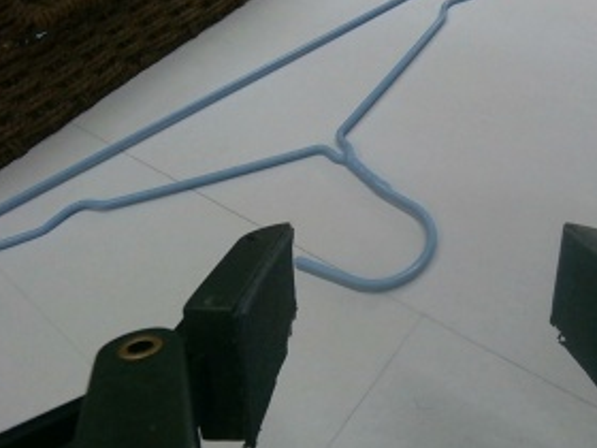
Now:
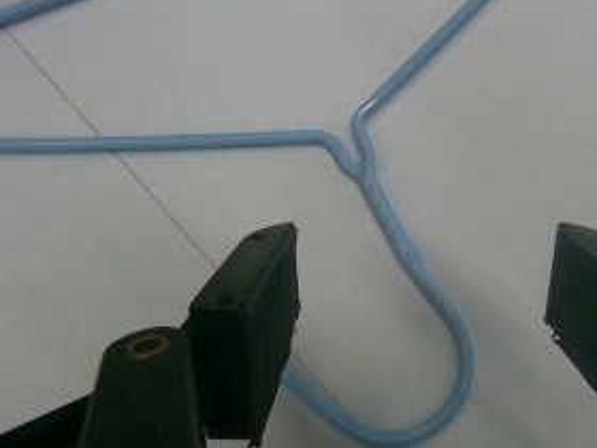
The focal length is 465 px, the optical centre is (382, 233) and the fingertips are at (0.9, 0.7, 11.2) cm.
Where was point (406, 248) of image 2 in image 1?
[382, 186]
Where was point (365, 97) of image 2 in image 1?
[343, 120]
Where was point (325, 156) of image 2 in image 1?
[322, 158]
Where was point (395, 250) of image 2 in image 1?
[375, 189]
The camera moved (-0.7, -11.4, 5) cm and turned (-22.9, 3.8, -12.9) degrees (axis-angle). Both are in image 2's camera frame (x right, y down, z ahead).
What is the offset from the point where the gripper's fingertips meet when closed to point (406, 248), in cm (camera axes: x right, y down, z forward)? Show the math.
Same point in image 1: (382, 186)
Lens distortion: small
With the camera's turn undone = (382, 186) rotated by (22.9, -3.8, 12.9) degrees = (384, -22)
Disparity in y = -22 − 248 = -270 px
Pixels from centre = -22 − 233 = -255 px
Depth = (focal length × move down − pixels from centre × move ahead) / disparity = (465 × (-11.4) − (-255) × 5) / (-270) = (-5301 − (-1275)) / (-270) = -4026 / (-270) = 14.9 cm
Right of the camera = (x − centre x) × depth / focal length = (406 − 382) × 14.9 / 465 = 0.8 cm
Down from the camera = (y − centre y) × depth / focal length = (248 − 233) × 14.9 / 465 = 0.5 cm
From the fingertips = (right, down, depth) − fingertips = (0.8, 0.5, 14.9) − (0.9, 0.7, 11.2) = (-0.1, -0.2, 3.7) cm
Would the fingertips close on that exact spot? no
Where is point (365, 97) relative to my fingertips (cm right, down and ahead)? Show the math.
Same point in image 1: (343, 120)
Lens distortion: small
With the camera's turn undone = (343, 120) rotated by (22.9, -3.8, 12.9) degrees = (356, -124)
Disparity in y = -124 − 97 = -221 px
Pixels from centre = -124 − 233 = -357 px
Depth = (focal length × move down − pixels from centre × move ahead) / disparity = (465 × (-11.4) − (-357) × 5) / (-221) = (-5301 − (-1785)) / (-221) = -3516 / (-221) = 15.9 cm
Right of the camera = (x − centre x) × depth / focal length = (365 − 382) × 15.9 / 465 = -0.6 cm
Down from the camera = (y − centre y) × depth / focal length = (97 − 233) × 15.9 / 465 = -4.7 cm
From the fingertips = (right, down, depth) − fingertips = (-0.6, -4.7, 15.9) − (0.9, 0.7, 11.2) = (-1.5, -5.4, 4.7) cm
Would the fingertips close on that exact spot? no
